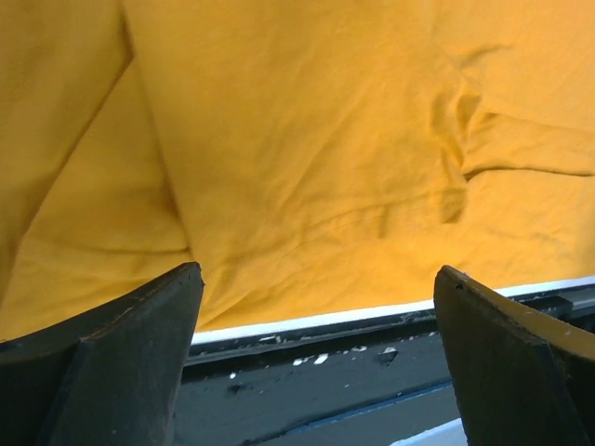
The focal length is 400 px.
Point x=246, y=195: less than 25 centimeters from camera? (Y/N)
Y

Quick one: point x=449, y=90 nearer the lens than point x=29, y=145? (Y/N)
N

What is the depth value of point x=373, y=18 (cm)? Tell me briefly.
Its depth is about 18.6 centimeters.

